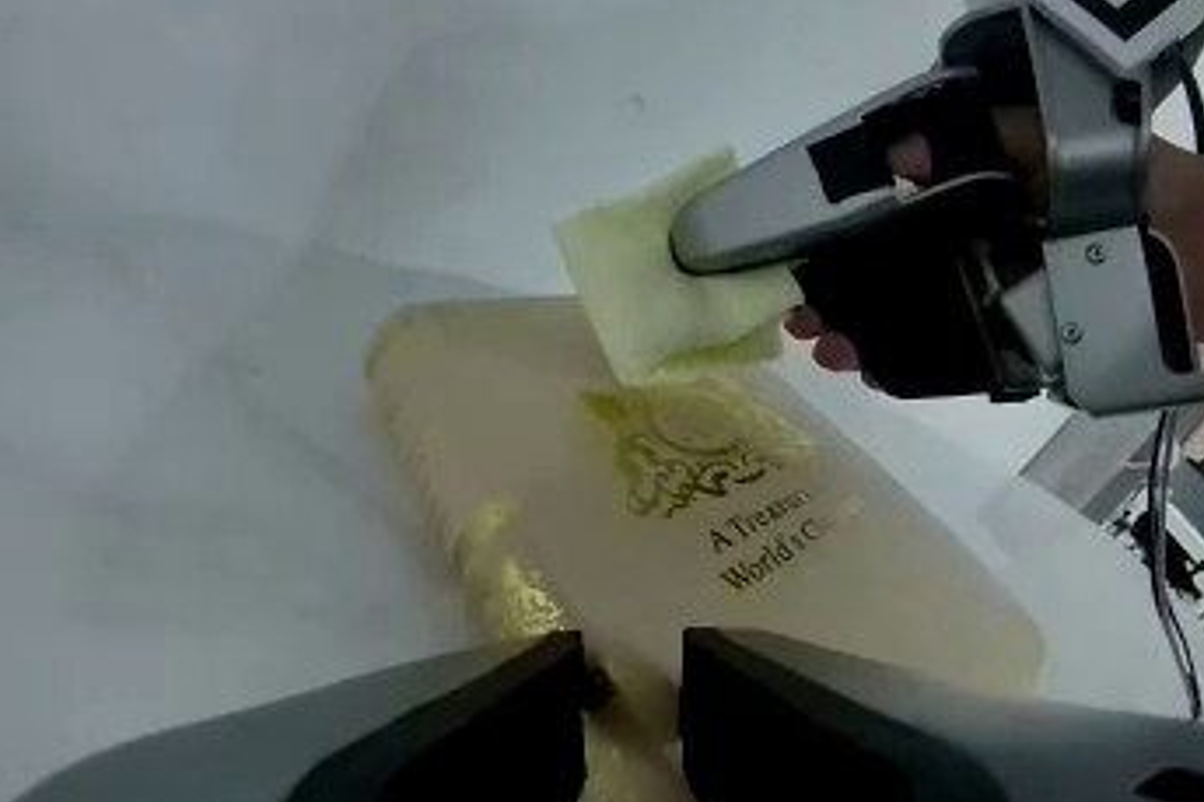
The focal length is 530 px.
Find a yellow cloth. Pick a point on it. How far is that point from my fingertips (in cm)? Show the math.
Where the fingertips would meet: at (656, 619), depth ≈ 11.0 cm
Yellow cloth: at (663, 323), depth ≈ 18.0 cm
Forward = object depth − fingertip depth = 18.0 − 11.0 = 7.0 cm
Right of the fingertips ≈ 0.7 cm
Down from the fingertips ≈ -7.1 cm
Straight-line distance = √(forward² + right² + down²) = √(7.0² + 0.7² + (-7.1)²) = 10.0 cm
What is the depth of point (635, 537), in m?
0.134
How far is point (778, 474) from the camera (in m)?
0.172
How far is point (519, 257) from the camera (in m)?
0.291
